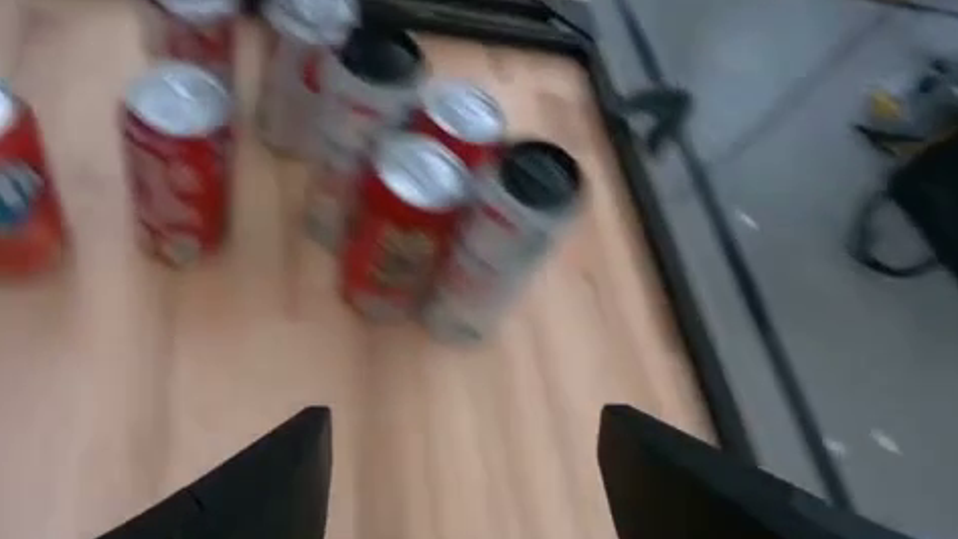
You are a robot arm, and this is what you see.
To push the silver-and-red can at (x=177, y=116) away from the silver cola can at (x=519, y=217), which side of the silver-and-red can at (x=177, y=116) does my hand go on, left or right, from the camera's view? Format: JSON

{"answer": "right"}

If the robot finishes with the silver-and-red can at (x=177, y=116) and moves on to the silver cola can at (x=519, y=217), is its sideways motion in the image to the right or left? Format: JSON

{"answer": "right"}

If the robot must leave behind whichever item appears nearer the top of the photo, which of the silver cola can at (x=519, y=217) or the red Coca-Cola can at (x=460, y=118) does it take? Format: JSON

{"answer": "the silver cola can"}

